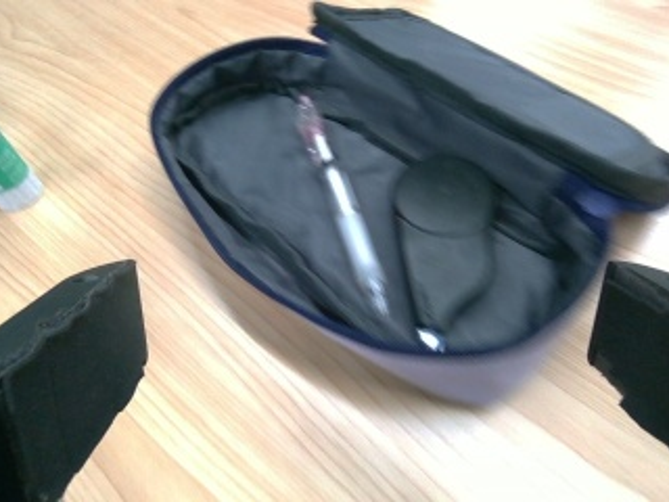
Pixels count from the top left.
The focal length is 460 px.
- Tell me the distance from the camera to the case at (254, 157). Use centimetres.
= 24.3
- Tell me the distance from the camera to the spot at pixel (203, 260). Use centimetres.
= 22.3
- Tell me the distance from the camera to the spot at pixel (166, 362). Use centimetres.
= 19.4
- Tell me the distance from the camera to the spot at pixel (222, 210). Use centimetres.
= 22.3
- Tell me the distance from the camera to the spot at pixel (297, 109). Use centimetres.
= 26.8
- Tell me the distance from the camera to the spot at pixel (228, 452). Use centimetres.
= 17.3
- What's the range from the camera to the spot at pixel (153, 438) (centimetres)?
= 17.7
